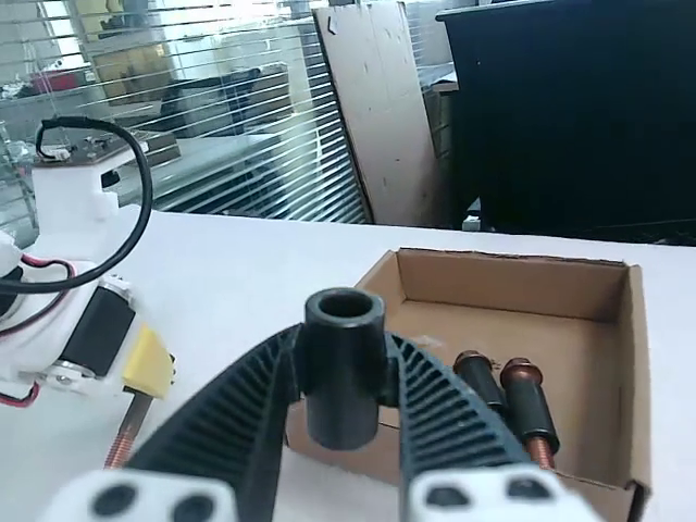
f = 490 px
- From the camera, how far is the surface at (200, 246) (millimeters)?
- 555mm.
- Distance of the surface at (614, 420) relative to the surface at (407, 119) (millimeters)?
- 1277mm.
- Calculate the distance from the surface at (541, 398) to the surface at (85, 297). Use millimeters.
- 207mm.
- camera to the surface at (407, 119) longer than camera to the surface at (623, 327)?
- Yep.
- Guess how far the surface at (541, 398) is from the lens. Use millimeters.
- 235mm.
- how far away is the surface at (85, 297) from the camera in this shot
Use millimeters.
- 199mm.
